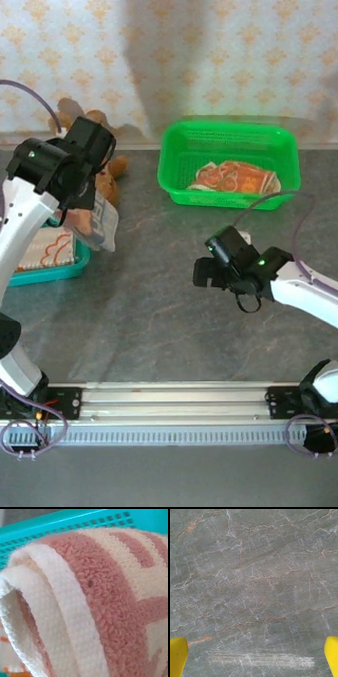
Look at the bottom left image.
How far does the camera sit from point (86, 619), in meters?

~0.063 meters

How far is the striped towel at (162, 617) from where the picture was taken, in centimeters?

~8.3 centimeters

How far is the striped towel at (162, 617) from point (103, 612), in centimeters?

~2.6 centimeters

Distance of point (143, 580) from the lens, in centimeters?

~7.7 centimeters

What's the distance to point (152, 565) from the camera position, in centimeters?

~8.1 centimeters

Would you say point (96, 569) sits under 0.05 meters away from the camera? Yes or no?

no

